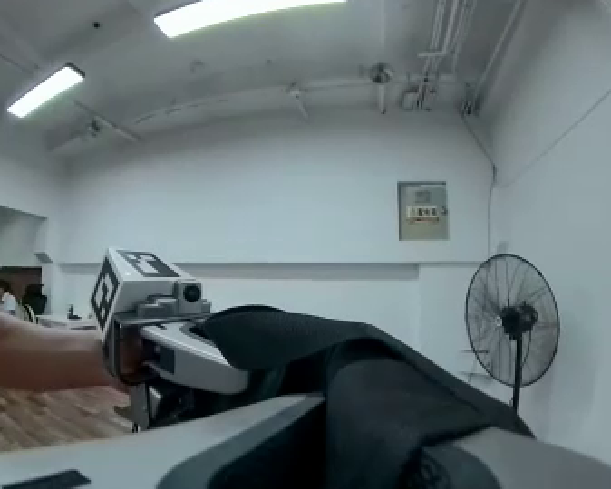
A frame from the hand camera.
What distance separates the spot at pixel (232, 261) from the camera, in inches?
Somewhere near 104.6 in.

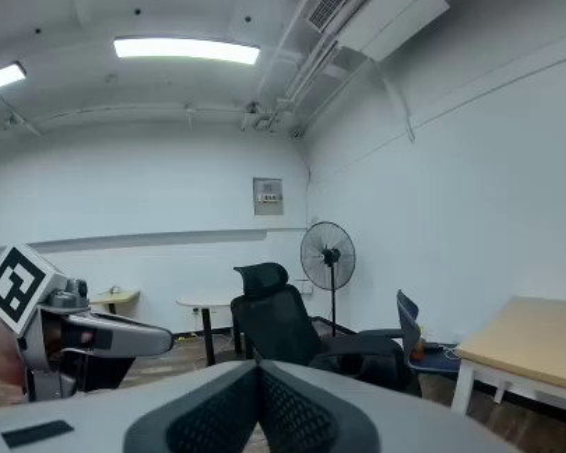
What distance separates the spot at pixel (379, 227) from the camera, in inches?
Somewhere near 83.3 in.

